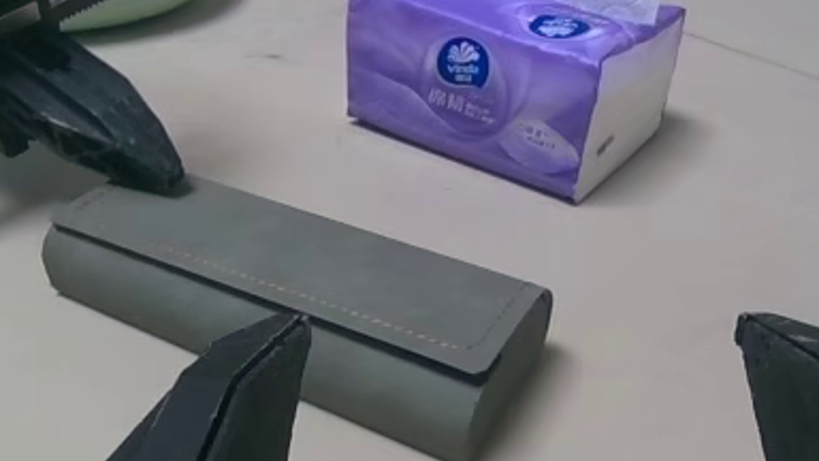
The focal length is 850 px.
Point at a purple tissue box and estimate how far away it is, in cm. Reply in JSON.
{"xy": [515, 75], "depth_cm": 32.7}
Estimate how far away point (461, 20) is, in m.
0.334
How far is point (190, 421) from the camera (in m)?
0.092
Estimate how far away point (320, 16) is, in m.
0.507
